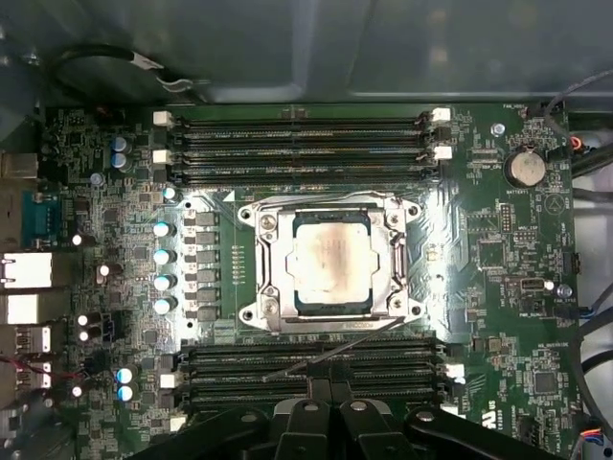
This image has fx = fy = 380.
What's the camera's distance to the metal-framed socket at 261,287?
8.2in, roughly.

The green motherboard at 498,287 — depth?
I'd say 8.6in.

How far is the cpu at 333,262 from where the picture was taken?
Close to 8.1in.

